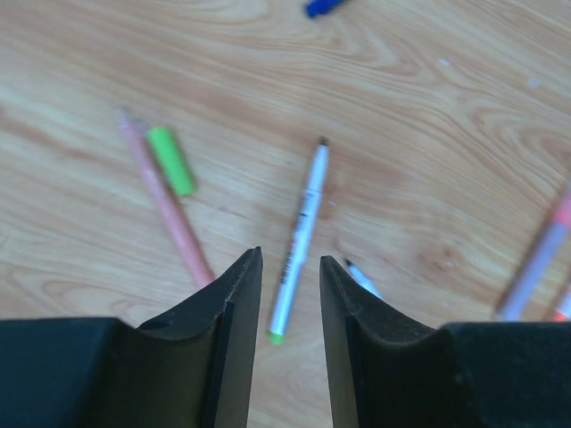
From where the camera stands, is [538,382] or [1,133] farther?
[1,133]

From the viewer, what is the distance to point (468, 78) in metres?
0.231

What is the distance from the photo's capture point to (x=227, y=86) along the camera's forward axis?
0.713 feet

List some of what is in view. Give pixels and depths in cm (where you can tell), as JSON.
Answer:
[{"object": "loose green cap", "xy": [171, 160], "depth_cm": 20.6}, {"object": "pink pen", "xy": [165, 201], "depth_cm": 21.1}, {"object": "wooden counter", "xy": [428, 107], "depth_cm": 23.0}, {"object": "green-ended pen", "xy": [300, 236], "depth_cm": 21.8}, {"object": "dark blue cap", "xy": [326, 7]}]

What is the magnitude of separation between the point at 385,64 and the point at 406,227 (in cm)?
10.8

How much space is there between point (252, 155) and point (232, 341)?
0.154 meters

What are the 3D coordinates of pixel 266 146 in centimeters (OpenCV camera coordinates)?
(-1.6, -4.5, 22.2)

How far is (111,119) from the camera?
0.696ft

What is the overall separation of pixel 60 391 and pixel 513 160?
0.275 metres

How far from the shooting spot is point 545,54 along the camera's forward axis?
0.772ft

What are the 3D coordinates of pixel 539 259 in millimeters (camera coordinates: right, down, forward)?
(168, 28, 233)

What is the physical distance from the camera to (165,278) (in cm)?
22.0

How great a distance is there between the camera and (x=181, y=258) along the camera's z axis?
0.722 ft

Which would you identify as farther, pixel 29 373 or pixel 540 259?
pixel 540 259

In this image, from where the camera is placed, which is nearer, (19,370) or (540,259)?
(19,370)

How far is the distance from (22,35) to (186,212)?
0.142 meters

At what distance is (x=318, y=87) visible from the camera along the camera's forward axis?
22.3 cm

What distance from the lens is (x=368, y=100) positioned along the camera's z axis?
0.741 feet
